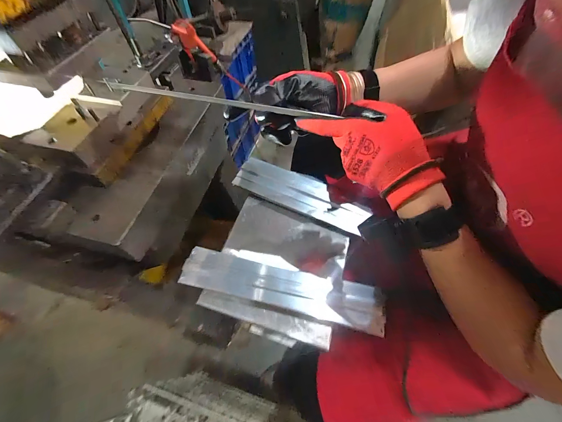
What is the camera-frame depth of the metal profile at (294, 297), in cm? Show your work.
Opposite edges: (185, 260), (384, 314)
Real size parallel to the image plane ≈ 34.3 cm
Size in pixels = sqrt((384 - 185)^2 + (314 - 260)^2) = 206 px
Focal length ≈ 250 px
Depth = focal length * real size / size in pixels = 250 * 34.3 / 206 = 41.6 cm
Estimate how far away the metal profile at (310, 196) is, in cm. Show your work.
Opposite edges: (239, 170), (365, 220)
Real size parallel to the image plane ≈ 28.7 cm
Size in pixels = sqrt((365 - 239)^2 + (220 - 170)^2) = 136 px
Depth = focal length * real size / size in pixels = 250 * 28.7 / 136 = 52.8 cm
